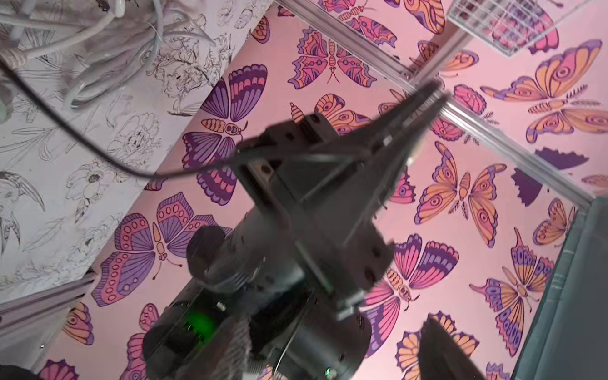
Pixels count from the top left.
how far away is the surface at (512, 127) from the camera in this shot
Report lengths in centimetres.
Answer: 67 cm.
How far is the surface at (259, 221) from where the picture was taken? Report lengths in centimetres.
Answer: 18 cm.
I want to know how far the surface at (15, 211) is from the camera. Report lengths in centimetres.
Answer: 41 cm.
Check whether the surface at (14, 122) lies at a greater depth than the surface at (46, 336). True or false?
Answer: False.
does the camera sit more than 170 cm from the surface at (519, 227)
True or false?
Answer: False.
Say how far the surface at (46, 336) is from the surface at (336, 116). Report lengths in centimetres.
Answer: 69 cm.
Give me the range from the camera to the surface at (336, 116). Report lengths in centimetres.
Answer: 73 cm.
